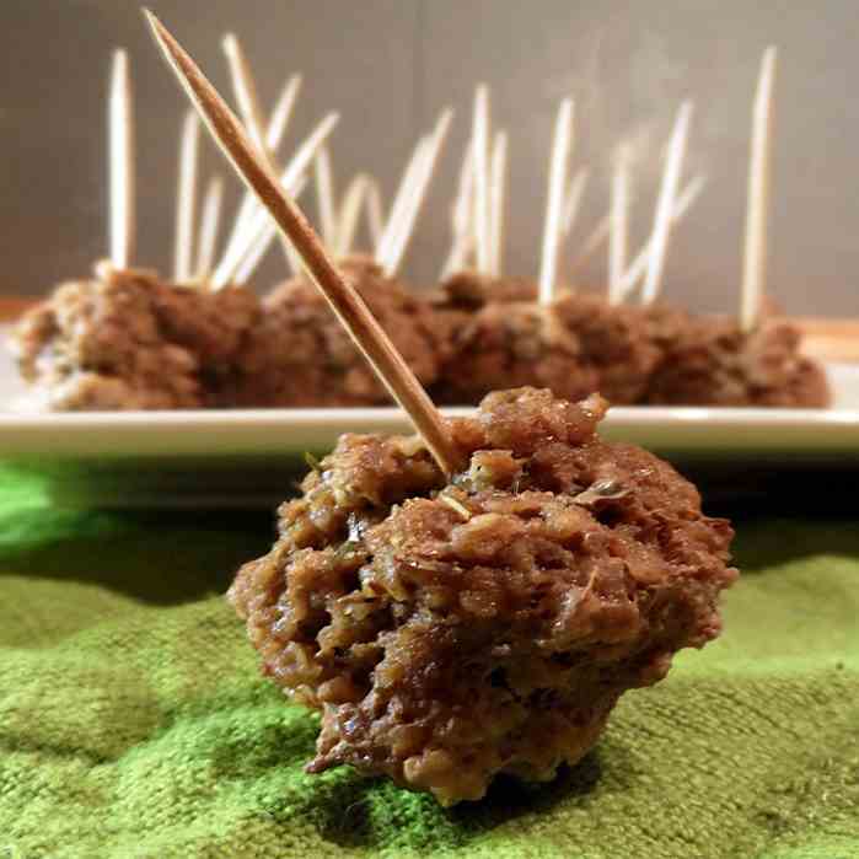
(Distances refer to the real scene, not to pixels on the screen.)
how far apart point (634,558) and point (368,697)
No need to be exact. 1 inch
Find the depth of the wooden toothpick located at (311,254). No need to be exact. 5 inches
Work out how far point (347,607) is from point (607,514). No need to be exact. 1 inch
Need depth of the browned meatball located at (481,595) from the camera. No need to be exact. 5 inches
